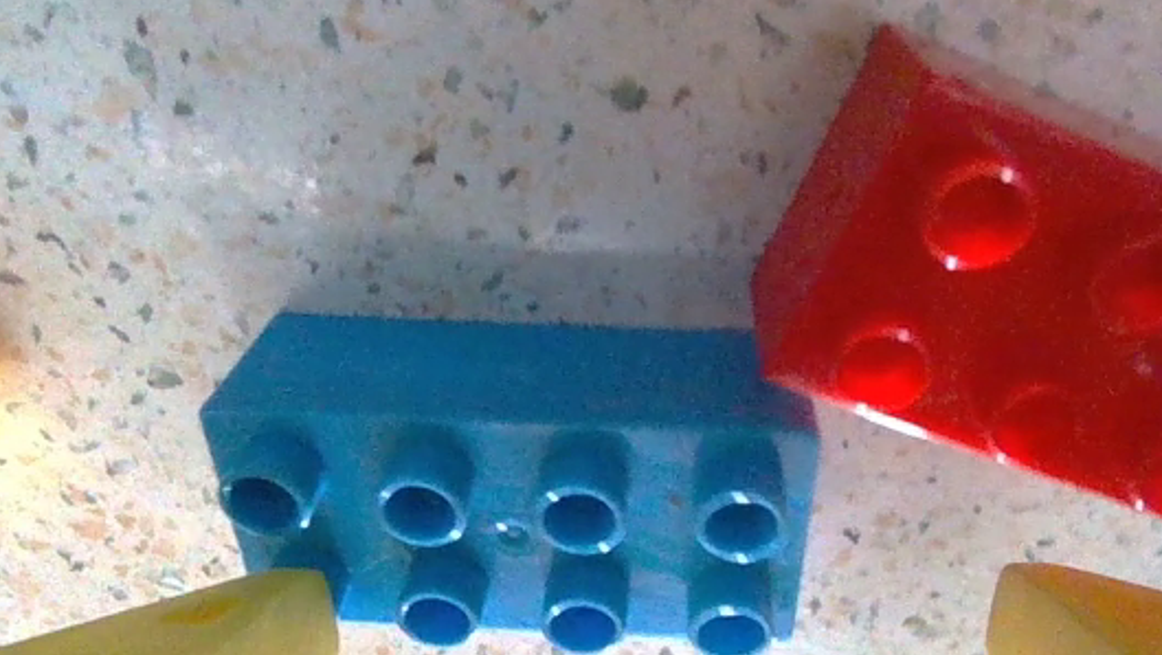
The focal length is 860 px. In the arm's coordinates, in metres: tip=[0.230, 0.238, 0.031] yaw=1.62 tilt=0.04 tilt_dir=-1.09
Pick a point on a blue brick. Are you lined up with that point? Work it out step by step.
Blue brick: pixel (515, 414)
Going straight down, the gripper lands at: (658, 591)
Offset right in the picture ≈ -0.014 m
Offset up in the picture ≈ 0.022 m
Picture right, in the arm's axes = (cos(yaw), sin(yaw)) = (cos(1.62), sin(1.62)) = (-0.049, 0.999)
Picture up, in the arm's axes = (-sin(yaw), cos(yaw)) = (-0.999, -0.049)
Move = offset right × picture right + offset up × picture up = -0.014 × (-0.049, 0.999) + 0.022 × (-0.999, -0.049) = (-0.021, -0.015) m
New position = tip + move = (0.230, 0.238) + (-0.021, -0.015) = (0.209, 0.223) m
Length of the move = √((-0.021)² + (-0.015)²) = 0.026 m
Lined up (within 0.02 m)? 0.026 ≥ 0.02, so no
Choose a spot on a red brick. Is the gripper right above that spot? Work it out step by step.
Red brick: pixel (1059, 282)
Going straight down, the gripper lands at: (658, 591)
Offset right in the picture ≈ 0.035 m
Offset up in the picture ≈ 0.039 m
Picture right, in the arm's axes = (cos(yaw), sin(yaw)) = (cos(1.62), sin(1.62)) = (-0.049, 0.999)
Picture up, in the arm's axes = (-sin(yaw), cos(yaw)) = (-0.999, -0.049)
Move = offset right × picture right + offset up × picture up = 0.035 × (-0.049, 0.999) + 0.039 × (-0.999, -0.049) = (-0.041, 0.033) m
New position = tip + move = (0.230, 0.238) + (-0.041, 0.033) = (0.189, 0.271) m
Length of the move = √((-0.041)² + 0.033²) = 0.053 m
Lined up (within 0.02 m)? 0.053 ≥ 0.02, so no
